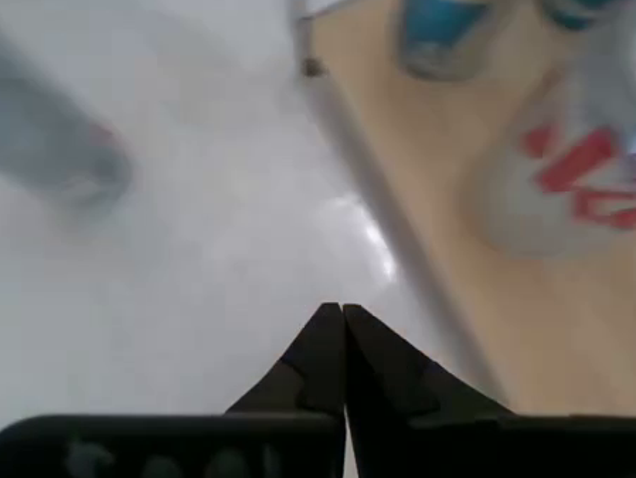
- Find the depth of the point at (419, 321).
- Roughly 26.5 cm.
- What's the camera's distance to the point at (378, 267)?
- Roughly 27.2 cm.
- Tell which is farther away: the point at (520, 352) or the point at (165, 314).
- The point at (165, 314).
